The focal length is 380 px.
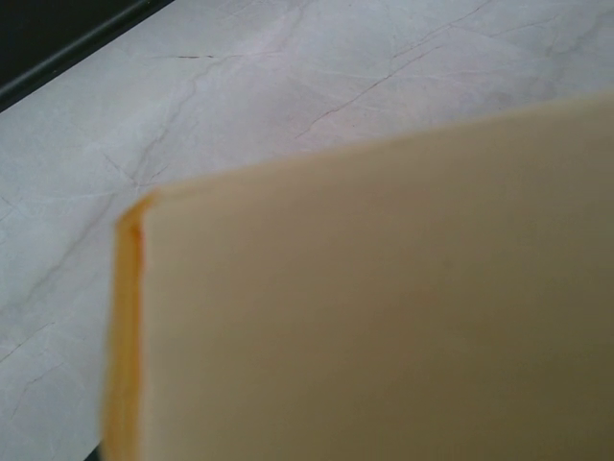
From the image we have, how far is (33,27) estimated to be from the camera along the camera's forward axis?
6.57 inches

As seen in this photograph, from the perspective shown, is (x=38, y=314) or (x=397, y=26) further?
(x=397, y=26)

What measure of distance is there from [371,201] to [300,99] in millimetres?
58

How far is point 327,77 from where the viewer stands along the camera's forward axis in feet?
0.52

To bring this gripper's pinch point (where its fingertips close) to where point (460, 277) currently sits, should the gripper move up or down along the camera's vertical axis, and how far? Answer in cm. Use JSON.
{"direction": "up", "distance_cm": 2.2}

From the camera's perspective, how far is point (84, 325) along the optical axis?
0.425ft

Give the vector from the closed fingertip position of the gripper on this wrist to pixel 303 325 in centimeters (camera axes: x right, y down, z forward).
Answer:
(0.0, -0.7, 1.9)

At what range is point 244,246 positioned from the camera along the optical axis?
0.13m

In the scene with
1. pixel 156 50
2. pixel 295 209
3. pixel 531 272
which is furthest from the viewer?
pixel 156 50

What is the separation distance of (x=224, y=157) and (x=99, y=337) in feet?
0.26

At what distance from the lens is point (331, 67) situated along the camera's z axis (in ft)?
0.52

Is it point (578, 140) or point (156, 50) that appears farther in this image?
point (156, 50)

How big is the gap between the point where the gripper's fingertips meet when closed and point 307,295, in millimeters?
28

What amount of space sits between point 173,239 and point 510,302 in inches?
4.32

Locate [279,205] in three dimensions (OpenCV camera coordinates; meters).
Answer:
(-0.008, -0.009, 0.132)

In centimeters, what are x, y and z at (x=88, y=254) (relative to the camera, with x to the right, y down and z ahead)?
(-8.0, 0.8, 14.1)

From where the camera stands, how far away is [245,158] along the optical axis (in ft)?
0.48

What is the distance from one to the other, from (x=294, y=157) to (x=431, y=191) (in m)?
0.05

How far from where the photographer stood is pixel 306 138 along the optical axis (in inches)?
5.78

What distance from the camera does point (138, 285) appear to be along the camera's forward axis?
0.13 meters

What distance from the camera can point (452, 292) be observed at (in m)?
0.11

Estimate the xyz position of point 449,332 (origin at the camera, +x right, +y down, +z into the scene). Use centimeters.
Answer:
(4.1, 2.8, 10.5)

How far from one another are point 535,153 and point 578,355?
65mm

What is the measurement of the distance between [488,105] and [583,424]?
0.11 meters

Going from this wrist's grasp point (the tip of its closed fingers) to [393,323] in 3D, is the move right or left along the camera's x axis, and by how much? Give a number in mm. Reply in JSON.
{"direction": "right", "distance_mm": 26}

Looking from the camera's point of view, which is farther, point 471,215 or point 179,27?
point 179,27

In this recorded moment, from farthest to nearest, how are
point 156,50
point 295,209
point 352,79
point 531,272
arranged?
point 156,50 > point 352,79 > point 295,209 > point 531,272
